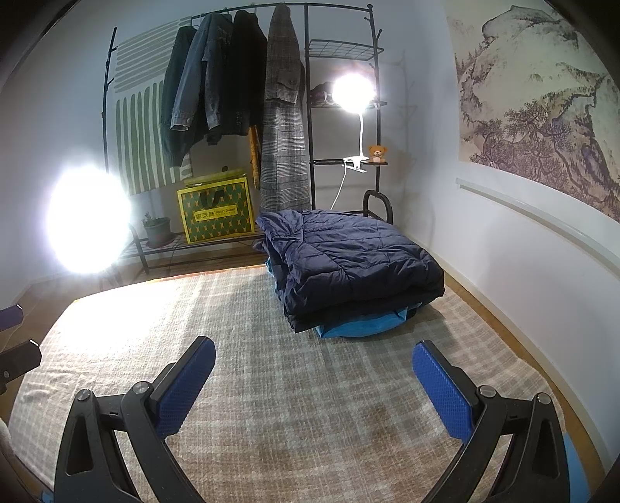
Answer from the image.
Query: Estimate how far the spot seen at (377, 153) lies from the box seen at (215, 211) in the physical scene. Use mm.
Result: 811 millimeters
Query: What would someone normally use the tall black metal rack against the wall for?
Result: Hanging clothes and storing things
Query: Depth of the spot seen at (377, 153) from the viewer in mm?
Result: 1026 millimeters
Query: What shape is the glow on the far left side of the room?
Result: Round
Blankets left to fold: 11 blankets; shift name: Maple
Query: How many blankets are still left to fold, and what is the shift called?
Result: 11 blankets; Maple
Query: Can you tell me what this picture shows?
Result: A folded navy quilt sits on a bed with a checked cover, with two gripper fingers in front, a rack of hanging clothes behind, bright lights, and a landscape picture on the right wall.
